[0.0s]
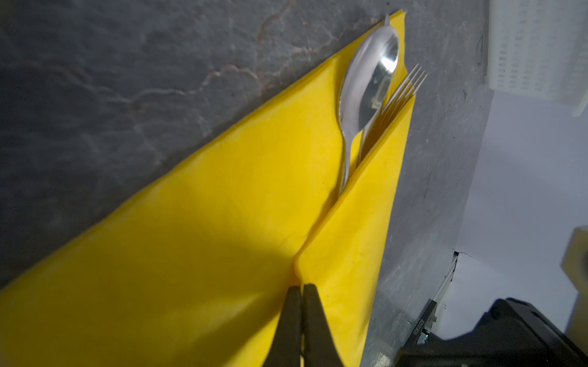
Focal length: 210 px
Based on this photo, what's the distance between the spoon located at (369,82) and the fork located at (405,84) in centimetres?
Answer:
6.6 centimetres
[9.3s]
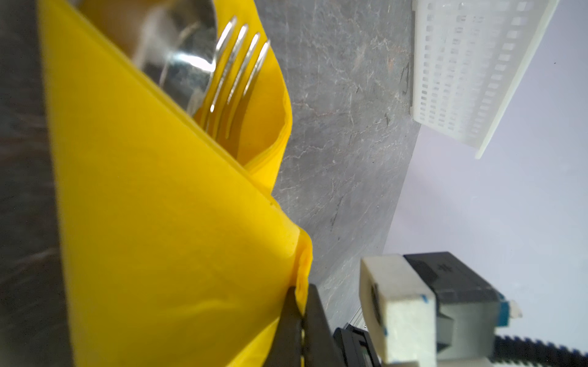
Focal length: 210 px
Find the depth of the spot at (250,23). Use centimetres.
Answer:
8.1 centimetres
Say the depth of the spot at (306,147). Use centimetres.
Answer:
13.7 centimetres
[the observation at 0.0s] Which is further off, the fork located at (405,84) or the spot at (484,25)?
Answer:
The spot at (484,25)
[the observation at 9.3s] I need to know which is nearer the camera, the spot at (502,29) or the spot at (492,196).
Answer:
The spot at (502,29)
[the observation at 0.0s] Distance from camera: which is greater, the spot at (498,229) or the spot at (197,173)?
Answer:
The spot at (498,229)
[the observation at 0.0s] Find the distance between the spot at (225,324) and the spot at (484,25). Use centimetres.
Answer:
39.8 centimetres
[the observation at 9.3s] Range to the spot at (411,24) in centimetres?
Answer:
23.4 centimetres
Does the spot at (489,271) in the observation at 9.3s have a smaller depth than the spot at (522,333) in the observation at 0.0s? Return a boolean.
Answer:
False
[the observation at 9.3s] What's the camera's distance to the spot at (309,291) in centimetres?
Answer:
8.3 centimetres
